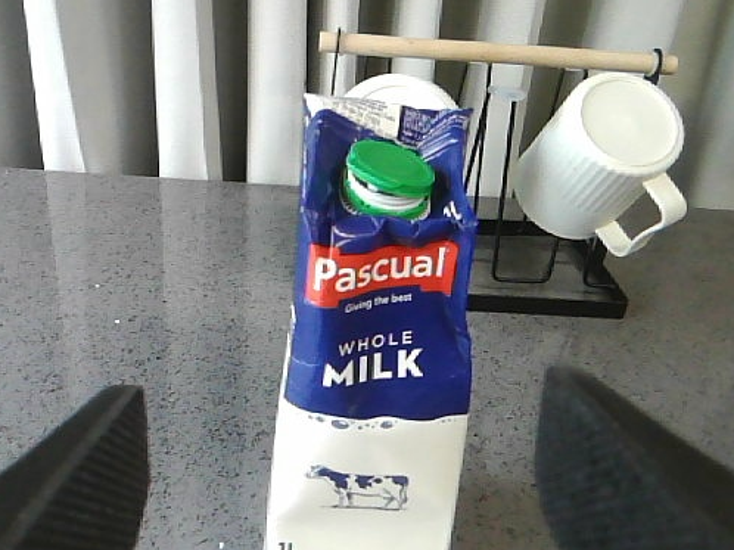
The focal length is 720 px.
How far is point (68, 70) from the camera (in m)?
0.630
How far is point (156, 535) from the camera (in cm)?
33.1
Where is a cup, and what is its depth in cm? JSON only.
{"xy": [606, 146], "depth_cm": 44.0}
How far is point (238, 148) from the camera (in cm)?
69.9
